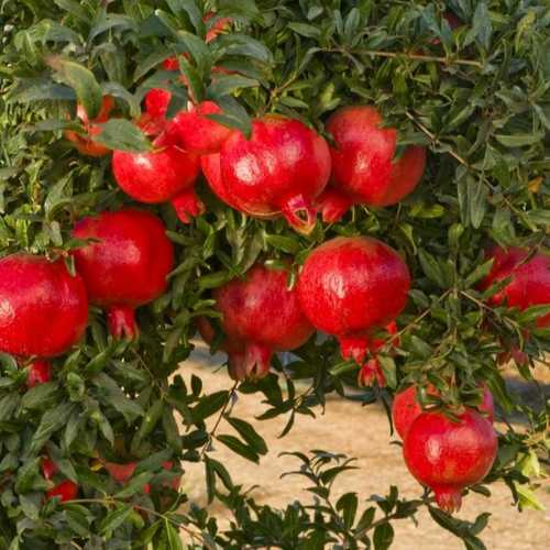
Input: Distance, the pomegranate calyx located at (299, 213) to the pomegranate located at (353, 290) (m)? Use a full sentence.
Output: The straight-line distance between the pomegranate calyx located at (299, 213) and the pomegranate located at (353, 290) is 0.09 m.
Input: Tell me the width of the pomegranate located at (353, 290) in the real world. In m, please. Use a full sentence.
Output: To grasp the pomegranate located at (353, 290), the gripper must open about 0.09 m.
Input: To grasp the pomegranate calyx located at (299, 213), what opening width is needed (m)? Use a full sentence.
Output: The estimated width of the pomegranate calyx located at (299, 213) is 0.02 m.
